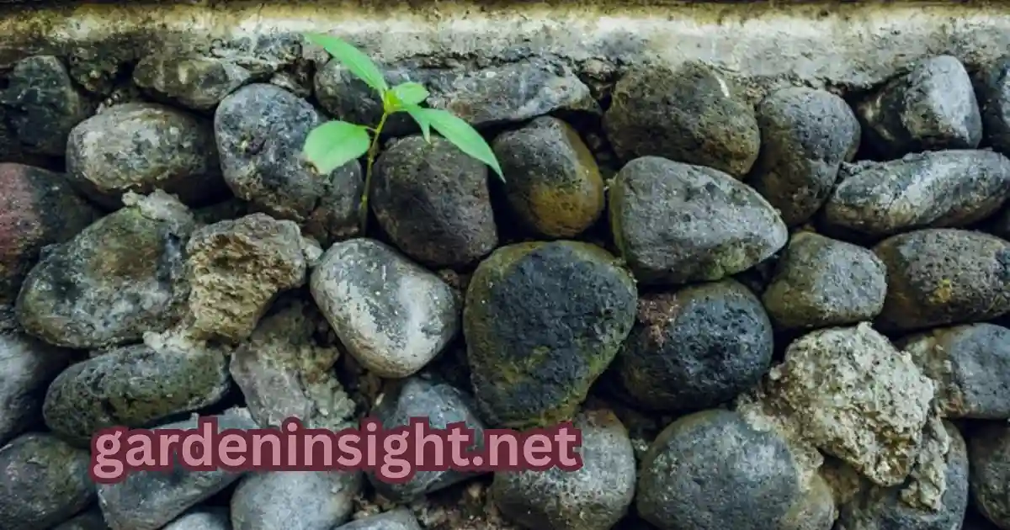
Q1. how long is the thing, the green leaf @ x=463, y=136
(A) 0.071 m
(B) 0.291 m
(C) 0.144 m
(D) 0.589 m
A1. (A)

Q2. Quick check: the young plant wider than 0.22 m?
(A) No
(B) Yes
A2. (A)

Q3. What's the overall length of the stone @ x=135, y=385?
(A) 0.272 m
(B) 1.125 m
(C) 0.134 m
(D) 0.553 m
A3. (C)

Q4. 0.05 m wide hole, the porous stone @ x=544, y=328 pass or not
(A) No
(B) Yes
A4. (A)

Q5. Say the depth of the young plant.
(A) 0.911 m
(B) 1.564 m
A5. (A)

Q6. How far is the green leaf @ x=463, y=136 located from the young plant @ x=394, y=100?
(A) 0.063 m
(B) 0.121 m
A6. (A)

